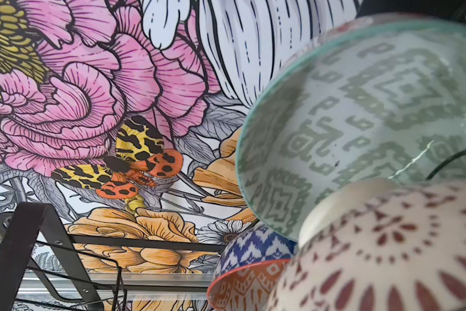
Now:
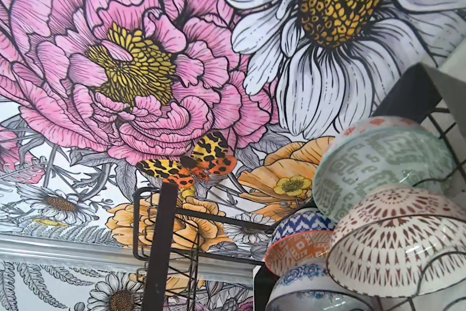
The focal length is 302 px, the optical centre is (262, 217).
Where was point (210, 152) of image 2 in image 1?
[140, 147]
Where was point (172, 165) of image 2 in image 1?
[99, 171]
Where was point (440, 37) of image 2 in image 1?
out of view
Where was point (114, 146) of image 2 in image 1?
[8, 153]
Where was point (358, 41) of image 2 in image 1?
out of view
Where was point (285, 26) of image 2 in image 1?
out of view
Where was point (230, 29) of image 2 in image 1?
out of view
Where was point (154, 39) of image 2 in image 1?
out of view
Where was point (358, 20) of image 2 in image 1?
out of view
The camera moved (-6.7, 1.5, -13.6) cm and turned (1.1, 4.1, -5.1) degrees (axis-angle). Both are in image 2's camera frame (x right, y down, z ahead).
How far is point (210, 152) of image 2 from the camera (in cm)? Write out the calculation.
In image 1: (140, 147)
Lens distortion: small
With the camera's turn undone = (140, 147) rotated by (-1.1, -4.1, 5.1) degrees = (121, 139)
Disparity in x = 121 − 210 = -89 px
Pixels from centre = 121 − 262 = -141 px
Depth = (focal length × move right − pixels from centre × move ahead) ÷ disparity = (302 × (-6.7) − (-141) × (-13.6)) ÷ (-89) = (-2023.4 − 1917.6) ÷ (-89) = -3941 ÷ (-89) = 44.3 cm
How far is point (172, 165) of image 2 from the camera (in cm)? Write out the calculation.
In image 1: (99, 171)
Lens distortion: small
With the camera's turn undone = (99, 171) rotated by (-1.1, -4.1, 5.1) degrees = (75, 159)
Disparity in x = 75 − 172 = -97 px
Pixels from centre = 75 − 262 = -187 px
Depth = (focal length × move right − pixels from centre × move ahead) ÷ disparity = (302 × (-6.7) − (-187) × (-13.6)) ÷ (-97) = (-2023.4 − 2543.2) ÷ (-97) = -4566.6 ÷ (-97) = 47.1 cm
